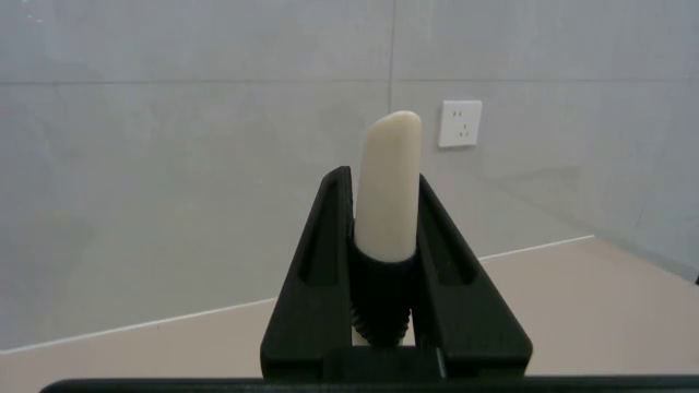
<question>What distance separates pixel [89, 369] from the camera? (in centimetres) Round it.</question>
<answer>51</answer>
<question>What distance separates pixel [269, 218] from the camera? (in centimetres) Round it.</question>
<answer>61</answer>
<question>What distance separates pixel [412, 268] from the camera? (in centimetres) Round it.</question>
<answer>8</answer>
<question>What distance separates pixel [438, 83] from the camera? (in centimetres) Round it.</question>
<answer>64</answer>
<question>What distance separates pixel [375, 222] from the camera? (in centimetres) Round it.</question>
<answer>8</answer>
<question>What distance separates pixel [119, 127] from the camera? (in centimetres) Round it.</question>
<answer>48</answer>
